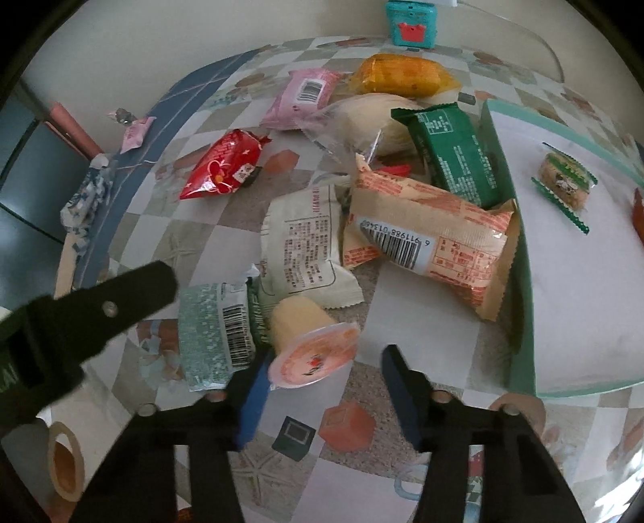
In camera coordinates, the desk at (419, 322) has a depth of 5.1 in.
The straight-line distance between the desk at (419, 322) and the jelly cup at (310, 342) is 2.5 in.
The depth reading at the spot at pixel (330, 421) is 4.8 in.
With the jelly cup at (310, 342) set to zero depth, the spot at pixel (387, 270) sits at 1.6 in.
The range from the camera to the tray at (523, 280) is 3.9 in.
